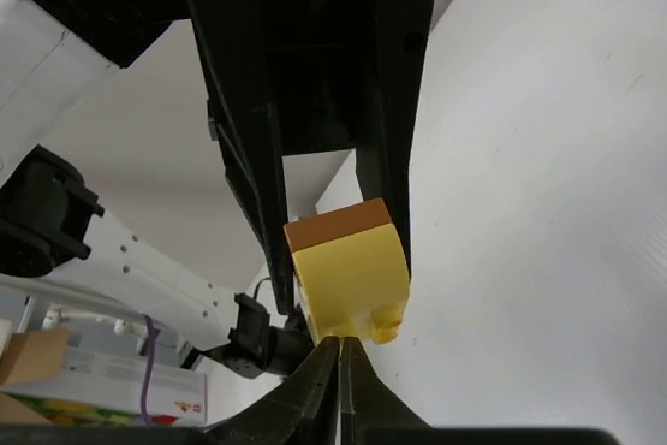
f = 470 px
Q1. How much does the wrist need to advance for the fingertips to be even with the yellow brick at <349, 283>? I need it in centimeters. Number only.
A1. 0.8

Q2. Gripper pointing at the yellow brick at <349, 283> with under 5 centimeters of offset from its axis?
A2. yes

